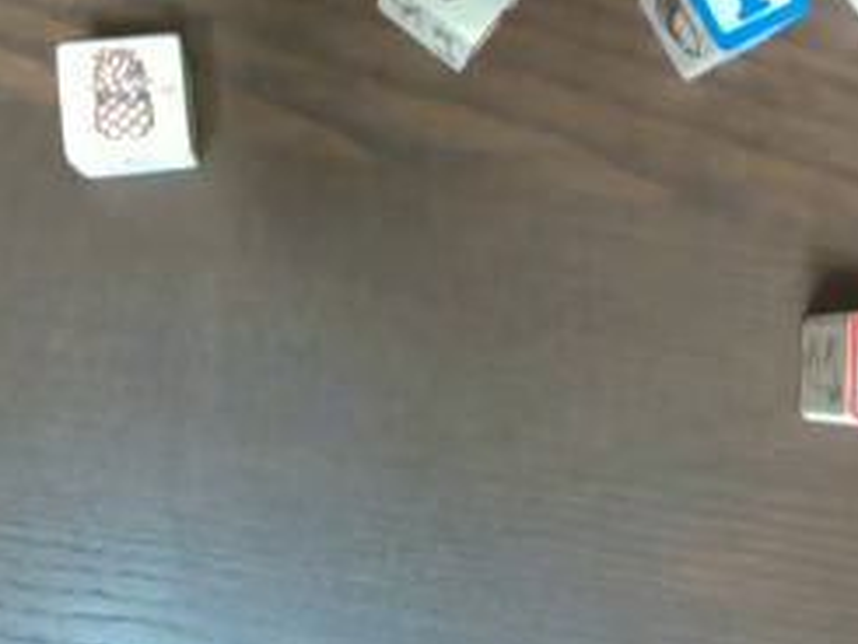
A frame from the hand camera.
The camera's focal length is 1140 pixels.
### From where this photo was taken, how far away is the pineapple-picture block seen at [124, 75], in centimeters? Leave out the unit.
28.3

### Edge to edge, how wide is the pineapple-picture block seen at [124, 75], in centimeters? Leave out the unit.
3.1

